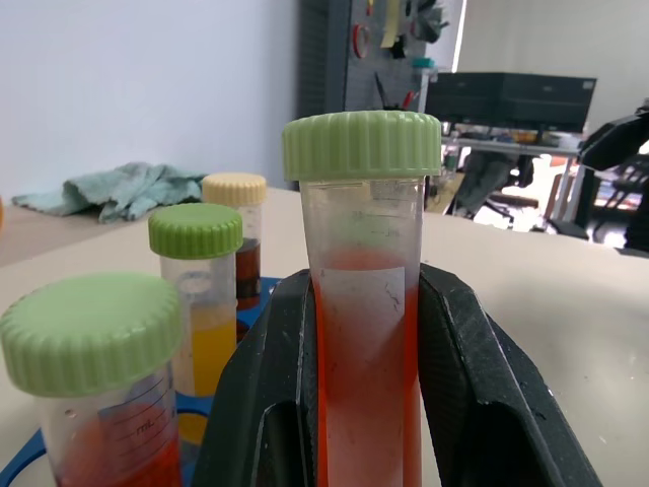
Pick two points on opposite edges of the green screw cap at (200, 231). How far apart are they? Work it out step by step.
Physical size ≈ 3.3 cm
Opposite edges: (149, 231), (241, 231)
Size in pixels = 241 - 149 = 92 px
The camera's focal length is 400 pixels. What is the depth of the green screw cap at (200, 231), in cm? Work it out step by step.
Distance = focal length × physical size / size in pixels = 400 × 3.3 / 92 = 14.3 cm
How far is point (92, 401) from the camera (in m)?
0.084
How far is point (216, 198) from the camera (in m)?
0.207
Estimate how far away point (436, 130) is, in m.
0.081
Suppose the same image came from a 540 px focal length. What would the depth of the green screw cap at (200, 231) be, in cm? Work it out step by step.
Distance = focal length × physical size / size in pixels = 540 × 3.3 / 92 = 19.4 cm
